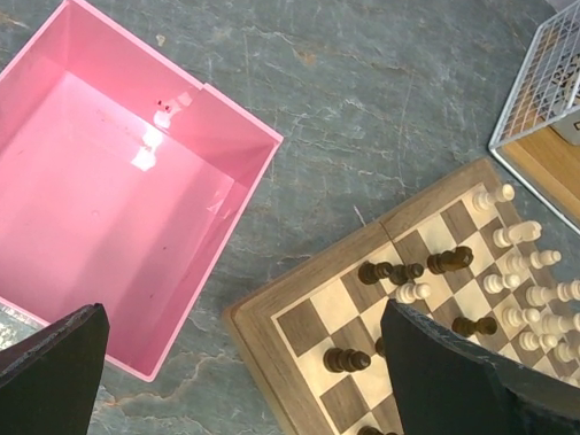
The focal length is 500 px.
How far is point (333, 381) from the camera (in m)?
0.345
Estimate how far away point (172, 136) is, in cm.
35.7
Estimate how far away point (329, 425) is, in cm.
33.8
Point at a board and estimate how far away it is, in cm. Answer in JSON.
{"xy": [315, 311], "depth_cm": 35.0}
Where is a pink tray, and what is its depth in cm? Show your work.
Pixel: (71, 202)
Edge pixels: (9, 306), (149, 47)
Size in pixels = √((149 − 9)² + (306 − 47)²) = 294 px
Actual size ≈ 17.6 cm
Depth = focal length × actual size ÷ size in pixels = 500 × 17.6 ÷ 294 = 29.9 cm
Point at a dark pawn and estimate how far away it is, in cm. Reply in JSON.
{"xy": [341, 359], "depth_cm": 33.3}
